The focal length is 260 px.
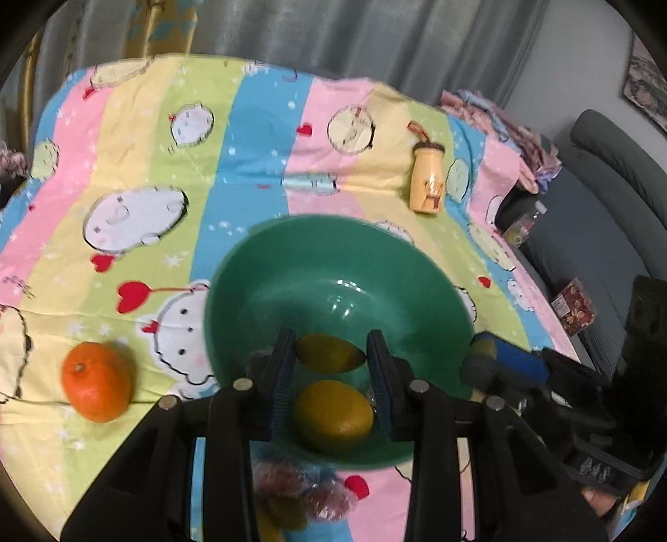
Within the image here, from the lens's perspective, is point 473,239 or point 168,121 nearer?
point 168,121

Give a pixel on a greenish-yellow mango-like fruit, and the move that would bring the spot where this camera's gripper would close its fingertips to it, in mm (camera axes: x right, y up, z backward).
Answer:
(329, 352), offset (-2, -1, 20)

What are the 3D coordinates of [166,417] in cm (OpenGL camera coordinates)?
(-5.1, -4.4, -5.6)

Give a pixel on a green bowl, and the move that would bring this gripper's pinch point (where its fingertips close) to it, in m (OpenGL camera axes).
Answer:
(267, 288), offset (-0.063, 0.020, -0.102)

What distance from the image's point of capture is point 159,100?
269 mm

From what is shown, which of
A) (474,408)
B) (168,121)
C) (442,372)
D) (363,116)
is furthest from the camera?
(363,116)

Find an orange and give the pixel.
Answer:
(97, 377)

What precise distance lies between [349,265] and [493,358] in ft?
0.585

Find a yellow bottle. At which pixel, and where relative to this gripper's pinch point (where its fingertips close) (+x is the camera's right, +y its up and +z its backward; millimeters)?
(426, 181), offset (169, 202, -299)

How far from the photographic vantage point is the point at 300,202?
0.376 m

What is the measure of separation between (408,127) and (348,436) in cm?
51.1

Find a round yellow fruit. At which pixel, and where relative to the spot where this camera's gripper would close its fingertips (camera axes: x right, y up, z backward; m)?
(334, 411), offset (0.000, -0.055, -0.018)

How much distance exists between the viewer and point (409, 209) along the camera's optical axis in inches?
18.41

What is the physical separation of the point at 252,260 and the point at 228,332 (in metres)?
0.062

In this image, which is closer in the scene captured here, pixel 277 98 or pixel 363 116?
pixel 277 98

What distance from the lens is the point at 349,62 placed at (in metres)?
0.667

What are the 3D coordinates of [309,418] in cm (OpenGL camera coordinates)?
(-1.6, -9.6, -14.8)

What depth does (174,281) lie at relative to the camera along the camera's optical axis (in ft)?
0.739

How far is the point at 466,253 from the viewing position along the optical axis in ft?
1.414

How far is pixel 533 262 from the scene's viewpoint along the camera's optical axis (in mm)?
586

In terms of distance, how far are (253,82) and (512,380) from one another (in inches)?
19.31

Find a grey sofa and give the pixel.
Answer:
[605,217]

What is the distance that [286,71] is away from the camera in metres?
0.348
